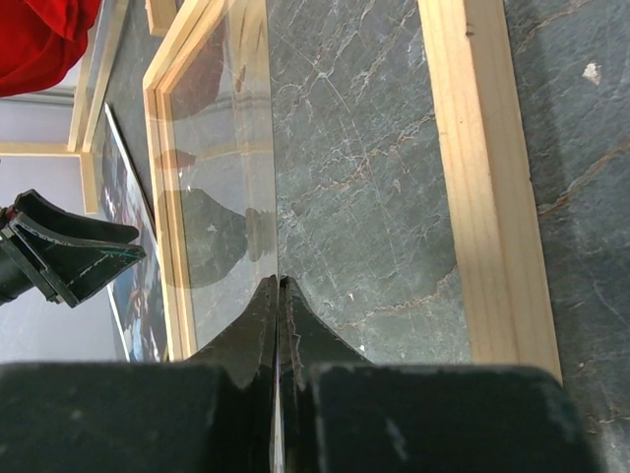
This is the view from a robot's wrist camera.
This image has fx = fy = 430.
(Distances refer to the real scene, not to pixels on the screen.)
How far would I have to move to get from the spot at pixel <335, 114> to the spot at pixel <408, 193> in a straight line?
Looks like 2.3in.
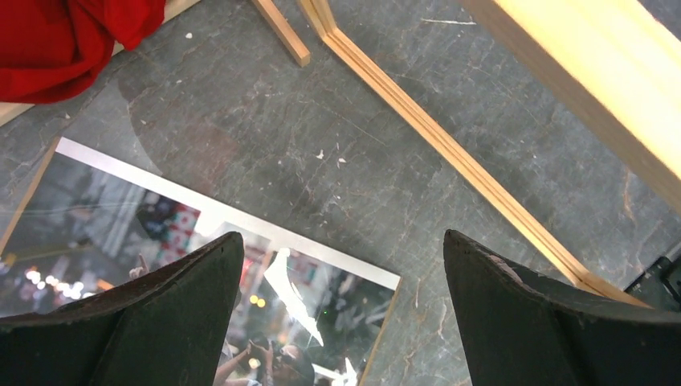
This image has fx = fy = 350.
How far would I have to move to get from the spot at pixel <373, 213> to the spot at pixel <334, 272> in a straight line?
Looks like 3.1in.
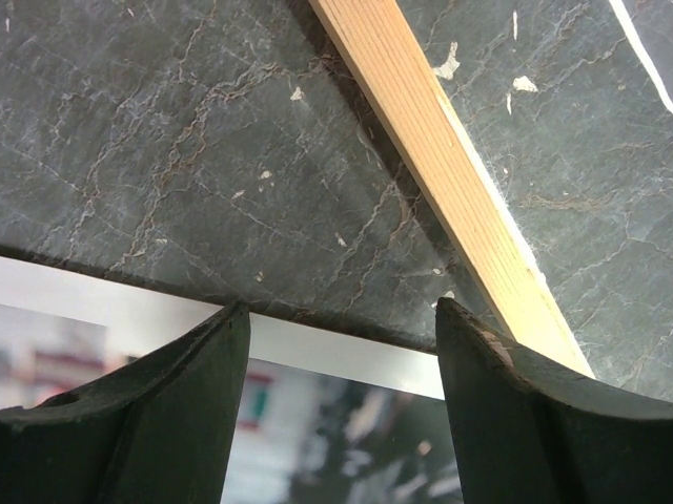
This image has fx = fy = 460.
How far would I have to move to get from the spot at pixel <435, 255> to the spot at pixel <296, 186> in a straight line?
Looks like 2.1in.
